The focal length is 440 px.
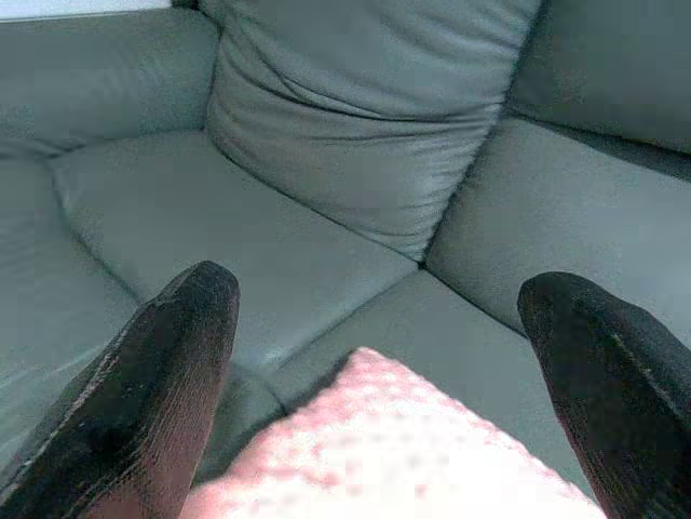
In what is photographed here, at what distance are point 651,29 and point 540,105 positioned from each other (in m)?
0.136

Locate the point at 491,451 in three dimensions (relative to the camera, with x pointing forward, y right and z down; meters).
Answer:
(0.325, 0.106, 0.145)

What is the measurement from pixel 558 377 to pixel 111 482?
7.8cm

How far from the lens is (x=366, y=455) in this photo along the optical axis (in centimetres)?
31.8

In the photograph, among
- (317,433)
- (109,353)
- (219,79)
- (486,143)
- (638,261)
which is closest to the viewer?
(109,353)

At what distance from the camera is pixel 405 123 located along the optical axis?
0.624m

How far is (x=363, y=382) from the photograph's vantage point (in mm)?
384

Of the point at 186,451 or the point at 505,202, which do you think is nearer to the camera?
the point at 186,451

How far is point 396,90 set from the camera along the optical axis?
1.978 feet

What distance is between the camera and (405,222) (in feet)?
2.113

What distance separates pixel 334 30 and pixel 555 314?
61.3 cm

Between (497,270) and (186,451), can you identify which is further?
(497,270)

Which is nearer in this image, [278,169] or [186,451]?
[186,451]

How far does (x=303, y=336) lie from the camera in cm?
50.9

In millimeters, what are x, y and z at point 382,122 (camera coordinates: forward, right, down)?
(629, 49, -186)

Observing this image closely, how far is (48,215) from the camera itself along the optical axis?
615 millimetres

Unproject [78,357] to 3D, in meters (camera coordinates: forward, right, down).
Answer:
(0.440, -0.269, 0.103)

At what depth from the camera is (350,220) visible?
66.7cm

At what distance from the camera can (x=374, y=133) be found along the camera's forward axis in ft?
2.087

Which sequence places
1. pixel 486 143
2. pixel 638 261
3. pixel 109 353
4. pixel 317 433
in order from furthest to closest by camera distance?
pixel 486 143
pixel 638 261
pixel 317 433
pixel 109 353

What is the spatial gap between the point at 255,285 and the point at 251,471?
0.891 ft

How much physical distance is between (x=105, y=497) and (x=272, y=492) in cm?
27.3

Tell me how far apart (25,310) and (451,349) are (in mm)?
474
